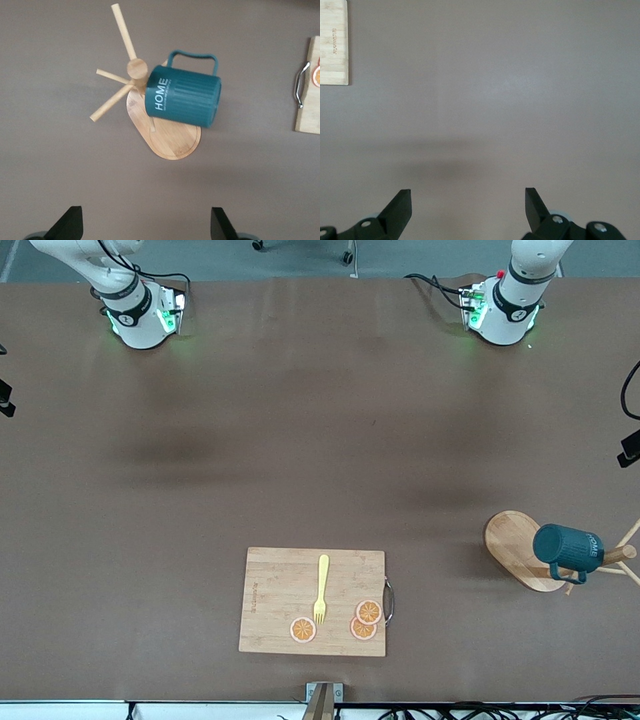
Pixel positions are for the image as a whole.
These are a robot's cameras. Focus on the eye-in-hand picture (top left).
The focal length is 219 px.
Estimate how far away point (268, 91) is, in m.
0.56
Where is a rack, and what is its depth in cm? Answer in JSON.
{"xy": [170, 141], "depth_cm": 54.9}
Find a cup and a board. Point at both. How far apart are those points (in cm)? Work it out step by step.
Cup: pixel (184, 96), depth: about 29.7 cm
Board: pixel (319, 101), depth: about 54.6 cm
Difference across the image: about 37.1 cm
Depth difference = 54.6 - 29.7 = 24.9 cm
Distance = sqrt(difference across the image^2 + depth difference^2) = sqrt(37.1^2 + 24.9^2) = 44.7 cm
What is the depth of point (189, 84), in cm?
29.5
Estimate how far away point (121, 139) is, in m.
0.55
